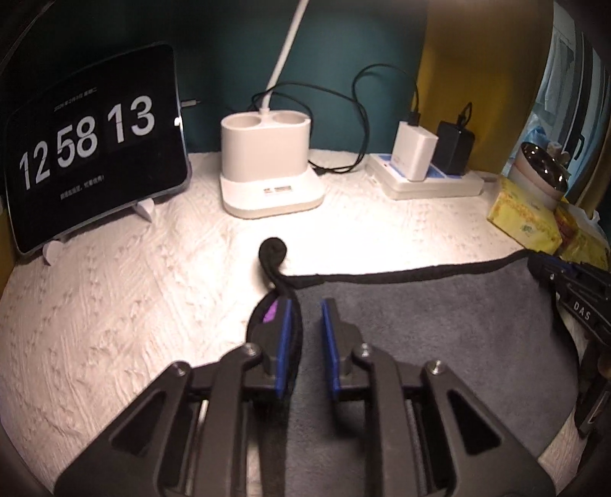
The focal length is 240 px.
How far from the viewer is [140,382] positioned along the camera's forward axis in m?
0.096

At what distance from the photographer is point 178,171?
202 millimetres

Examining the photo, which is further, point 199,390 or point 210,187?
point 210,187

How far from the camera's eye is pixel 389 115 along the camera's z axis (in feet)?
0.829

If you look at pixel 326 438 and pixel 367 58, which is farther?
pixel 367 58

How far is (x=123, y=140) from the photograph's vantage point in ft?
0.532

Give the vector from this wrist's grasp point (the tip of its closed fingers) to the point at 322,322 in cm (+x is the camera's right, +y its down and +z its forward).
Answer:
(1.1, 0.9, 0.1)

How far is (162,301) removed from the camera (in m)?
0.136

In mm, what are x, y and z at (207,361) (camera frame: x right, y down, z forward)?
(-55, 65, 115)

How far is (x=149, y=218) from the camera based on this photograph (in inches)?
7.40

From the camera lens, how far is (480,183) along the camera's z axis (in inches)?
10.74

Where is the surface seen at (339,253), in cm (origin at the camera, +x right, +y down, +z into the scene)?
(2.8, 0.5, 18.1)

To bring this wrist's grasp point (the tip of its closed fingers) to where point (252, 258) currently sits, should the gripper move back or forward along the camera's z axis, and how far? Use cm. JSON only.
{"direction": "forward", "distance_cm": 4.0}

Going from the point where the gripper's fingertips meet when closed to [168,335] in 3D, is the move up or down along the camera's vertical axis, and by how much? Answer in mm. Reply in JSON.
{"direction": "down", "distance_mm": 20}

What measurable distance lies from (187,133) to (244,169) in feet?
0.374

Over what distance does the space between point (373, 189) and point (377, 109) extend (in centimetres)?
10.7

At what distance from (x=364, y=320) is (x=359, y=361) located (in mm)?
62

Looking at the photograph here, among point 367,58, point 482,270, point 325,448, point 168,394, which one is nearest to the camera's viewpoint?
point 168,394

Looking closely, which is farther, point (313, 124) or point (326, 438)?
point (313, 124)

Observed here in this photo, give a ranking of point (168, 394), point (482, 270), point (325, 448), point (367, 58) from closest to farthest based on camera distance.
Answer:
point (168, 394) → point (325, 448) → point (482, 270) → point (367, 58)

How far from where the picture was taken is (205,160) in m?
0.265

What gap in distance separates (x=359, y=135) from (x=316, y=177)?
3.68 inches

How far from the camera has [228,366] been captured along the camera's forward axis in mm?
69

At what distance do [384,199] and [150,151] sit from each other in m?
0.251

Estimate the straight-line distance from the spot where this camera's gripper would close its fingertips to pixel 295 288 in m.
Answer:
0.019

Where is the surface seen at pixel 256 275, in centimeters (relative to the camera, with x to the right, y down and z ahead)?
(-3.3, 1.9, 16.1)

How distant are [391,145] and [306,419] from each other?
1.044ft
